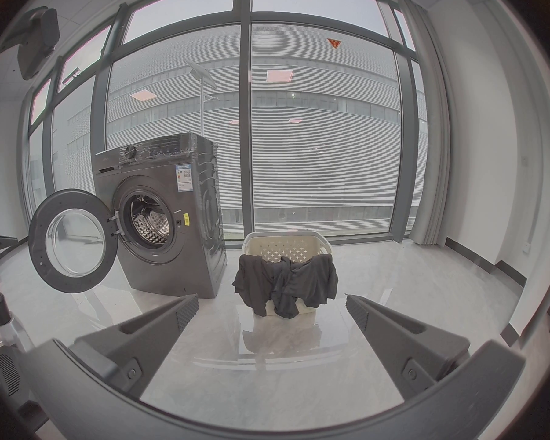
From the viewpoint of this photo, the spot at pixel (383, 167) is 4.2 ft away.
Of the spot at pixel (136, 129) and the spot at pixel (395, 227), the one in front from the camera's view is the spot at pixel (136, 129).
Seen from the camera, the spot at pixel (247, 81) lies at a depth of 2.8 ft.
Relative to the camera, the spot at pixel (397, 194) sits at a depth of 4.4 ft.
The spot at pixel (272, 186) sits 4.1 ft from the camera.
